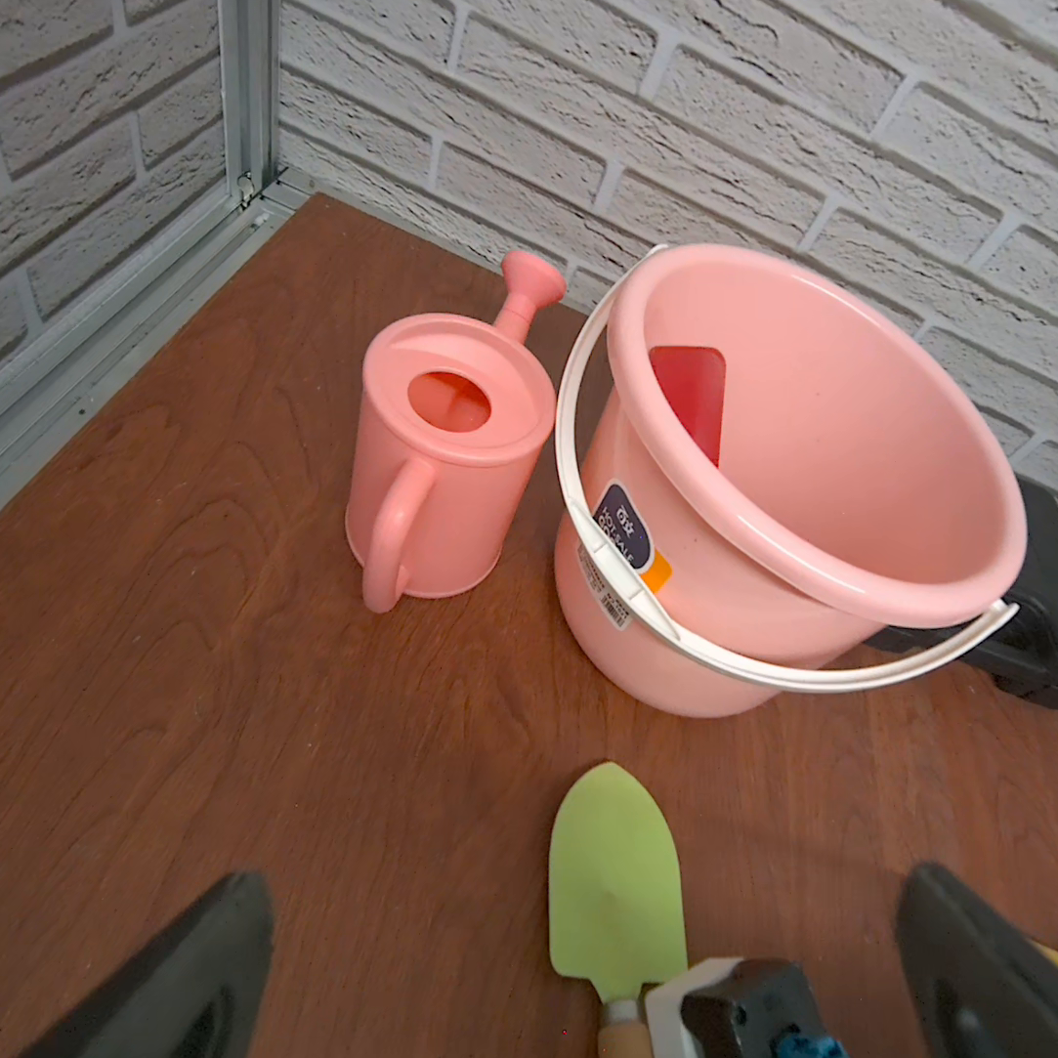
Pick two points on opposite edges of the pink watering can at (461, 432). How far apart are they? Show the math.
Actual size ≈ 8.6 cm
Edges: (360, 421), (543, 442)
Size in pixels = √((543 − 360)² + (442 − 421)²) = 184 px
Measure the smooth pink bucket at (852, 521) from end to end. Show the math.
Actual size ≈ 18.9 cm
Edges: (637, 267), (907, 625)
Size in pixels = √((907 − 637)² + (625 − 267)²) = 448 px
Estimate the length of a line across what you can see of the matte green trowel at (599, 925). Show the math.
Actual size ≈ 6.8 cm
Edges: (550, 930), (683, 919)
Size in pixels = √((683 − 550)² + (930 − 919)²) = 133 px
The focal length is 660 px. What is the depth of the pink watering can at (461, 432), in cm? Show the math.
Depth = focal length × actual size / size in pixels = 660 × 8.6 / 184 = 30.8 cm
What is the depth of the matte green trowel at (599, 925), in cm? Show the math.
Depth = focal length × actual size / size in pixels = 660 × 6.8 / 133 = 33.7 cm
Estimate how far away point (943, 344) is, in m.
0.605
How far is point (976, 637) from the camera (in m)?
0.284
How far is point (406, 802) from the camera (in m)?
0.316
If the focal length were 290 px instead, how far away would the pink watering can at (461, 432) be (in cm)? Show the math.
Depth = focal length × actual size / size in pixels = 290 × 8.6 / 184 = 13.6 cm
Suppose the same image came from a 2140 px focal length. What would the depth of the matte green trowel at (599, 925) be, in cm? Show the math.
Depth = focal length × actual size / size in pixels = 2140 × 6.8 / 133 = 109.4 cm
